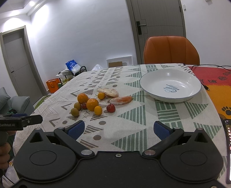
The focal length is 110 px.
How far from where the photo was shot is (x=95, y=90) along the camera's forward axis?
1.378ft

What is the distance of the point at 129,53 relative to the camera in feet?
5.573

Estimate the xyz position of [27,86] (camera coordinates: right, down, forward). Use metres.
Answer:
(-2.215, -0.214, 1.928)

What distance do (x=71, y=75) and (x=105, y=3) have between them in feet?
5.068

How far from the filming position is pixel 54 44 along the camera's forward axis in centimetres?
184.0

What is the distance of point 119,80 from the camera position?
0.456m

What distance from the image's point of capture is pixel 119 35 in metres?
1.572

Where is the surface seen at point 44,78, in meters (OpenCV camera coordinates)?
(-1.946, -0.450, 2.318)

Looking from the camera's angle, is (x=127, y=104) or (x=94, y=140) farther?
(x=127, y=104)

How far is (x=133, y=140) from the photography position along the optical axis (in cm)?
20.5

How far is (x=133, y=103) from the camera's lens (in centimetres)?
30.9

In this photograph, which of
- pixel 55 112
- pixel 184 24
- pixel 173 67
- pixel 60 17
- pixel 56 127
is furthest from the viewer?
pixel 60 17

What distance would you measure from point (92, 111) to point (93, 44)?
1.744 m

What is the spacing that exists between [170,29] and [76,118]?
1.769 m

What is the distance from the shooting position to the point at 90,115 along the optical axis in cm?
30.2

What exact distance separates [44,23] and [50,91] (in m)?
1.697

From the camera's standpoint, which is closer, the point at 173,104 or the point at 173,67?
the point at 173,104

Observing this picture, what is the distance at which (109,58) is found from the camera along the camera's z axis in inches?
71.58

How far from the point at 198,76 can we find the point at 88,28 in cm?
184.3

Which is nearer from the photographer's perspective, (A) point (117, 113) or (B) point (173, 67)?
(A) point (117, 113)

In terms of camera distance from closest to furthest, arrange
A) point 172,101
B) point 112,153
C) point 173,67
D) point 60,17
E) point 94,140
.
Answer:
point 112,153 → point 94,140 → point 172,101 → point 173,67 → point 60,17

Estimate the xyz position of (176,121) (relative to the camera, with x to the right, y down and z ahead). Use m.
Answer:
(0.134, 0.061, 0.221)

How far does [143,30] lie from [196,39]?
0.811 metres
